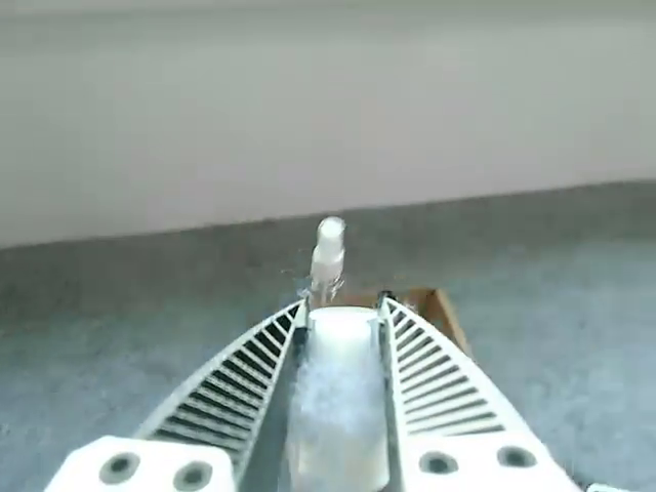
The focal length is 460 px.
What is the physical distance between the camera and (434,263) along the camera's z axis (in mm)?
499

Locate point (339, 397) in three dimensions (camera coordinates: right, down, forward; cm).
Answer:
(0.3, 3.9, 12.1)

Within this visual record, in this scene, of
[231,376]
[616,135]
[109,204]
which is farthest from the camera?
[616,135]

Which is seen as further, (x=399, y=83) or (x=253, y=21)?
(x=399, y=83)

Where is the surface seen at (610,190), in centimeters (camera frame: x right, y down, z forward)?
(36.0, -7.1, 59.2)

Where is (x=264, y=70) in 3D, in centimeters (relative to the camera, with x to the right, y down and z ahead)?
(-5.9, -16.5, 43.5)

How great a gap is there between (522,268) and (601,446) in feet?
0.620

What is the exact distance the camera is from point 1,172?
1.502 feet

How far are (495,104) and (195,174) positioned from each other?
0.332 m

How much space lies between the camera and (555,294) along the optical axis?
0.471 meters

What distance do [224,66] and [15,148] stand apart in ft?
0.713

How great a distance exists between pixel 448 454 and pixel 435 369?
2.8 centimetres

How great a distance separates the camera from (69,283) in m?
0.477

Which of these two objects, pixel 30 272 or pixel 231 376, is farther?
pixel 30 272

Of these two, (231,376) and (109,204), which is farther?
(109,204)

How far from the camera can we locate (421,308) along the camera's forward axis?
438 millimetres

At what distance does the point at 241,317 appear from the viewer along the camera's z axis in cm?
44.7

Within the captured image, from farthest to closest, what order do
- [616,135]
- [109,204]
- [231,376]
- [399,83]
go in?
[616,135] → [109,204] → [399,83] → [231,376]

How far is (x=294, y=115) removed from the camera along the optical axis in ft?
1.542

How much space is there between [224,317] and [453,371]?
1.220 feet

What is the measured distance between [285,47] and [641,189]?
483mm

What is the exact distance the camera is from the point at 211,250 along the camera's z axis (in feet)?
1.677

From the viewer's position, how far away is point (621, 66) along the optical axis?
0.494 m
